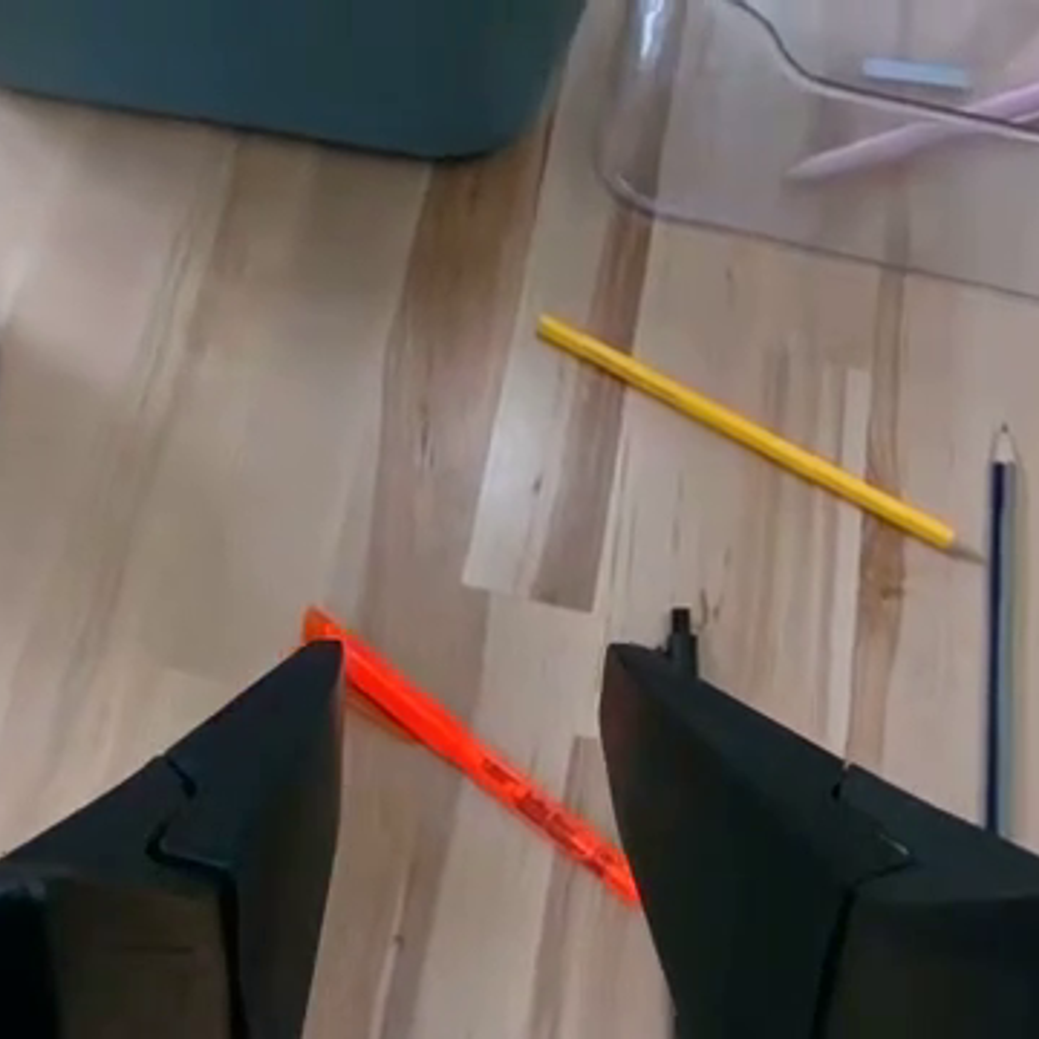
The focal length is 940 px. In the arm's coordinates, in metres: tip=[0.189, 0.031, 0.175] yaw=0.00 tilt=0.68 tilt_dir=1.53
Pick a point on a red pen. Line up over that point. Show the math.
Red pen: pixel (471, 757)
Where the gripper would land: (422, 792)
Error right in the picture ≈ 0.015 m
Error up in the picture ≈ 0.010 m
Picture right, in the arm's axes = (cos(yaw), sin(yaw)) = (cos(0.00), sin(0.00)) = (1.000, 0.000)
Picture up, in the arm's axes = (-sin(yaw), cos(yaw)) = (0.000, 1.000)
Move = error right × picture right + error up × picture up = 0.015 × (1.000, 0.000) + 0.010 × (0.000, 1.000) = (0.015, 0.010) m
Target = tip + move = (0.189, 0.031) + (0.015, 0.010) = (0.204, 0.041) m
Length of the move = √(0.015² + 0.010²) = 0.018 m
Lined up before the move (within 0.02 m)? 0.018 < 0.02, so yes
